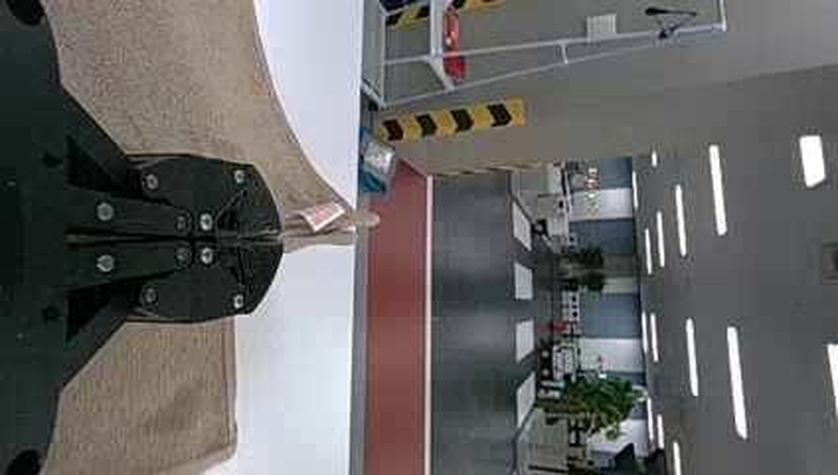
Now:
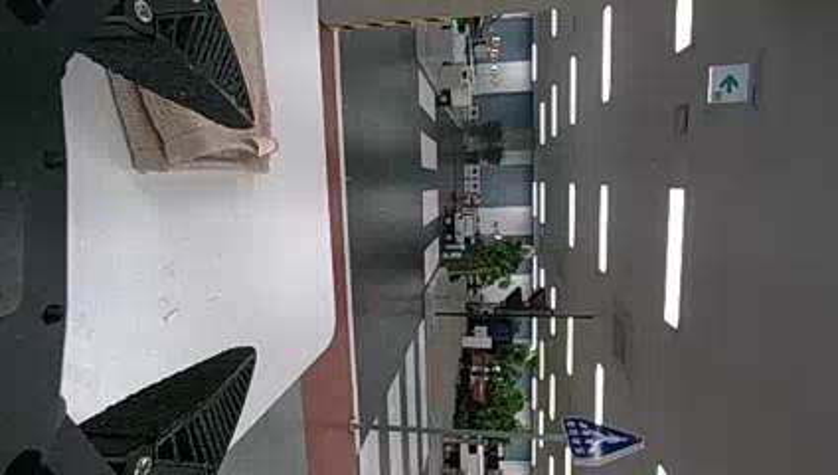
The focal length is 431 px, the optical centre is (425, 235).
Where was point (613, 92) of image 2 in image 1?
[729, 224]
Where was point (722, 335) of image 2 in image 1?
out of view
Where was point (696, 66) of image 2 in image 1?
[835, 201]
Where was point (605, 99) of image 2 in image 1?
[721, 231]
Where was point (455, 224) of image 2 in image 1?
[553, 358]
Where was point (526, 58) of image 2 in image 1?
[626, 185]
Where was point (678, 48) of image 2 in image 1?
[810, 182]
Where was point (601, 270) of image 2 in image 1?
[740, 433]
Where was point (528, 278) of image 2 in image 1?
[643, 425]
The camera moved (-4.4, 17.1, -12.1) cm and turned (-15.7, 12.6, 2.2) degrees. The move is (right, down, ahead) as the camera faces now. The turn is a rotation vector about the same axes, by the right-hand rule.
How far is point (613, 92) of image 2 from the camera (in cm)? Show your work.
Match in image 1: (729, 224)
Lens distortion: small
Without the rotation = (729, 224) rotated by (15.7, -12.6, -2.2) degrees = (611, 101)
Parallax in y = 101 - 92 = 9 px, too small to triangulate
Depth ≈ 575.3 cm
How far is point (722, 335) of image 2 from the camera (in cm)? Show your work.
Match in image 1: out of view, so can't triangulate
Depth ≈ 310.8 cm
